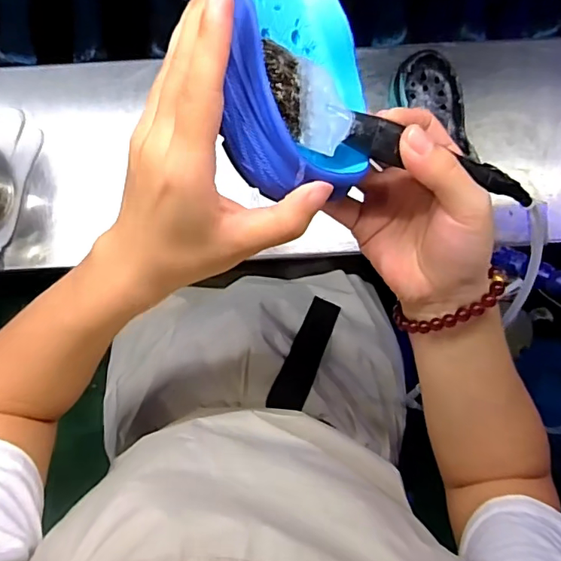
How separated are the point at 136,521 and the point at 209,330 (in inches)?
10.57

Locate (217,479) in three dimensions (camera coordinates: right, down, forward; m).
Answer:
(-0.036, 0.113, 0.283)

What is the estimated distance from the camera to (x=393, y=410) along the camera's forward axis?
0.522 meters

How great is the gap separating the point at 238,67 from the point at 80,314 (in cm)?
15.5

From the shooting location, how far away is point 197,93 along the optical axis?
0.204m

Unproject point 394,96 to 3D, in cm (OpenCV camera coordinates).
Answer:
(12.7, -20.3, 57.6)

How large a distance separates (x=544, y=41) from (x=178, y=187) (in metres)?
0.573

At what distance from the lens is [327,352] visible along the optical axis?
52.2cm

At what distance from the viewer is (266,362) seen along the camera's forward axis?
455mm

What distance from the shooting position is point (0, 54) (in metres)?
0.607

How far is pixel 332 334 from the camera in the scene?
21.25 inches

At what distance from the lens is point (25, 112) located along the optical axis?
57.3cm

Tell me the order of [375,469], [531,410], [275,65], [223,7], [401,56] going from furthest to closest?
[401,56], [375,469], [531,410], [275,65], [223,7]

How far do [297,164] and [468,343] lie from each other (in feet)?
0.537

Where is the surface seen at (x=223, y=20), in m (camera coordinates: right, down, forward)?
(-0.022, -0.100, 0.198)

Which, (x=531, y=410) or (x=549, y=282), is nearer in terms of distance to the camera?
(x=531, y=410)

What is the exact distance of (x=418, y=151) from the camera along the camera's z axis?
0.248m

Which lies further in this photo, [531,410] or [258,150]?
[531,410]

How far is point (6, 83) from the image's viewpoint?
1.882ft

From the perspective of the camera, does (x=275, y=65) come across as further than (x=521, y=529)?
No

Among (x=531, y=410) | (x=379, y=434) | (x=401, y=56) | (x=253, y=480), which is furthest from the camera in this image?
(x=401, y=56)

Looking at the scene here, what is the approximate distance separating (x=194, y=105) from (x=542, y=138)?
534 millimetres

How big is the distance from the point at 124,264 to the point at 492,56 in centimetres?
53.9
